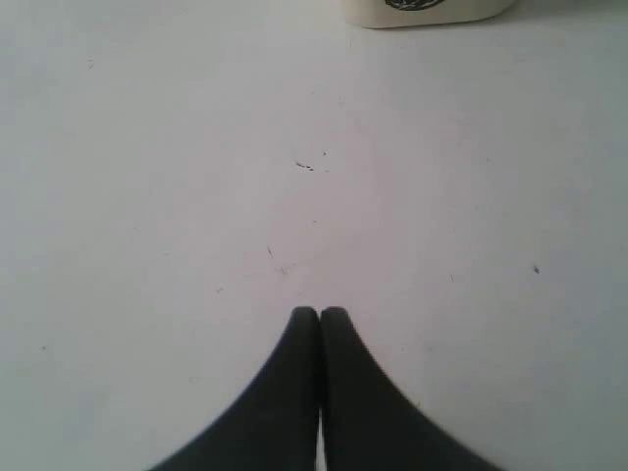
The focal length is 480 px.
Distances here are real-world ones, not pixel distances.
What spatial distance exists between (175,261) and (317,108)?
0.497 feet

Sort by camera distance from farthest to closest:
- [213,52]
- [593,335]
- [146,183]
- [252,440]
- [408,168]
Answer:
[213,52] → [146,183] → [408,168] → [593,335] → [252,440]

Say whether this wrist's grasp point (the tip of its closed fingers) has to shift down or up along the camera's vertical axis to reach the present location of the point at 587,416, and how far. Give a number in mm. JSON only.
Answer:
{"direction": "down", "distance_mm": 48}

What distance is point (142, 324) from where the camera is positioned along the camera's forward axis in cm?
24.9

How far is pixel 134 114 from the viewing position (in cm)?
37.5

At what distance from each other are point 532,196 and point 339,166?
0.371 ft

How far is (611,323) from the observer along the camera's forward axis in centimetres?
21.6

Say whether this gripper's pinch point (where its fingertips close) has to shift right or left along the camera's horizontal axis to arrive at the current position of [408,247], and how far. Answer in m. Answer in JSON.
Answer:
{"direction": "right", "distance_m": 0.050}

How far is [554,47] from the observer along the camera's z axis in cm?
35.6

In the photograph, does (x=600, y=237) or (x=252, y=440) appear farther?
(x=600, y=237)

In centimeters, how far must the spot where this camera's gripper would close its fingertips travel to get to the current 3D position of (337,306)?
12.1

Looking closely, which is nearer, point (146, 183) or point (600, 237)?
point (600, 237)

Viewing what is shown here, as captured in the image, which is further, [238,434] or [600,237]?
[600,237]

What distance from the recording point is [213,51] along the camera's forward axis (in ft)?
1.386

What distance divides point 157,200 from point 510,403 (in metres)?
0.227

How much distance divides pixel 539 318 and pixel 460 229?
60 millimetres

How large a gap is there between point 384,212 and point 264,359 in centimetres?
10.6

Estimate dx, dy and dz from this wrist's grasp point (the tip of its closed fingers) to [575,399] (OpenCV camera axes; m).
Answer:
(0.105, 0.043, 0.078)

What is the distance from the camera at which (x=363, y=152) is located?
31.2cm

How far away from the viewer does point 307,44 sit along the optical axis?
40.9 centimetres

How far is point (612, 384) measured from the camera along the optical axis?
199mm

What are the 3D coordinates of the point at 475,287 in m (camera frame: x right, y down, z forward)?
(0.079, 0.036, 0.236)

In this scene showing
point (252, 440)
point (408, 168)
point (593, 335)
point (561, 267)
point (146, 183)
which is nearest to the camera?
point (252, 440)

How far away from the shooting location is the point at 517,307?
22.7 centimetres

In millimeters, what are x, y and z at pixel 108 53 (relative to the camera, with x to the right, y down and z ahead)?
(-186, -146, 445)

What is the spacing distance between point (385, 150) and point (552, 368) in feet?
0.518

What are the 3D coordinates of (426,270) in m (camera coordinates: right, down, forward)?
(0.058, 0.029, 0.247)
